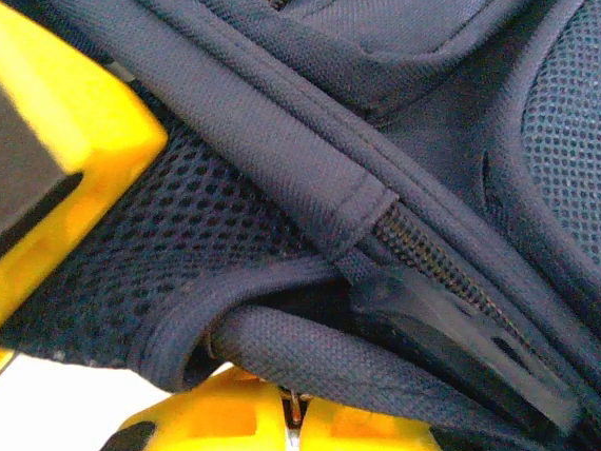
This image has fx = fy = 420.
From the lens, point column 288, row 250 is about 7 centimetres away.
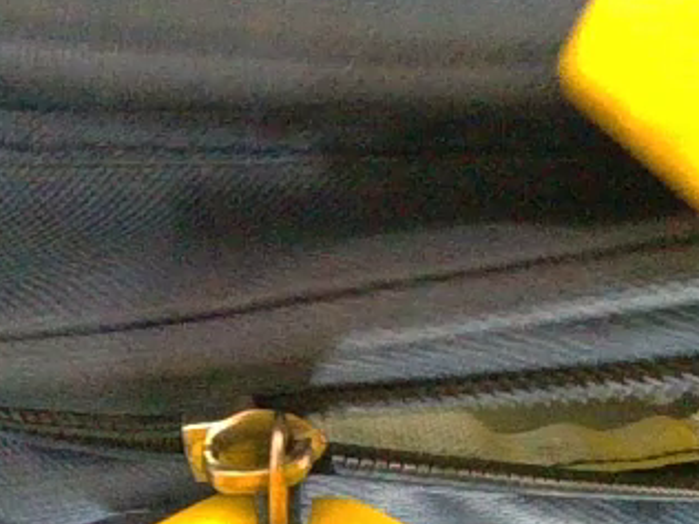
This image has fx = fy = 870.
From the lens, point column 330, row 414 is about 9 centimetres away.
